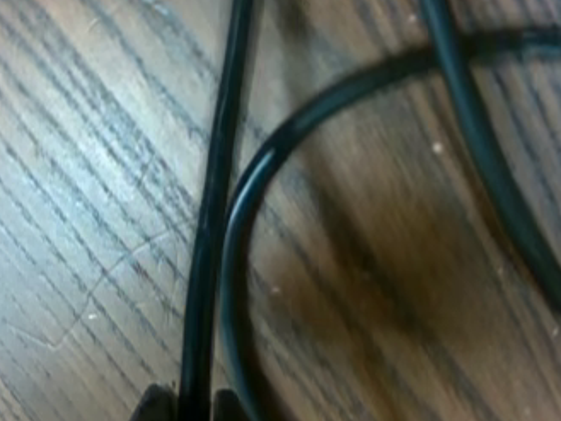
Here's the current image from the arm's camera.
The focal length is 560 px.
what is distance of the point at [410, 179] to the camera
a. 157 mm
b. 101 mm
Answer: b
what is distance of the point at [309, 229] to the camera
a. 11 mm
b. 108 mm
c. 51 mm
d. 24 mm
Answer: b
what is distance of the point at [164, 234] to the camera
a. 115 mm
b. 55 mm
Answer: a
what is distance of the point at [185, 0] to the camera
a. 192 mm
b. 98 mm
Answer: b
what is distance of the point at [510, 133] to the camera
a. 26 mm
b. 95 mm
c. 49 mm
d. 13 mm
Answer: b
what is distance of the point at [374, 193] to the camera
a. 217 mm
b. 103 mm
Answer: b
